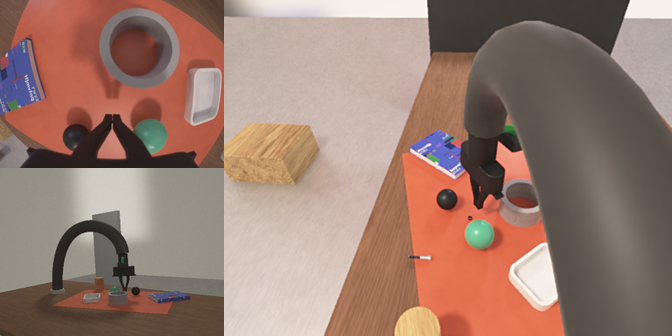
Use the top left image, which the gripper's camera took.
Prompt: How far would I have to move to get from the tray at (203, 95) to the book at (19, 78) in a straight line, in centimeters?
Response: 35.5 cm.

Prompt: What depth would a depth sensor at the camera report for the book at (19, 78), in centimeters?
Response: 15.6 cm.

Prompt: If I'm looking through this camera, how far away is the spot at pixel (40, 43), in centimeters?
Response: 16.4 cm.

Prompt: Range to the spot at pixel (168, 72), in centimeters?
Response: 12.0 cm.

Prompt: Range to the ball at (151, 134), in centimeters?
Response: 13.0 cm.

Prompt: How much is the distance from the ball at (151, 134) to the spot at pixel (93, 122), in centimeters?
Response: 9.8 cm.

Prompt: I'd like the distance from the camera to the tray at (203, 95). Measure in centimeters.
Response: 16.8 cm.

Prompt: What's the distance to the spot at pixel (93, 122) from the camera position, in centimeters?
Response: 18.1 cm.

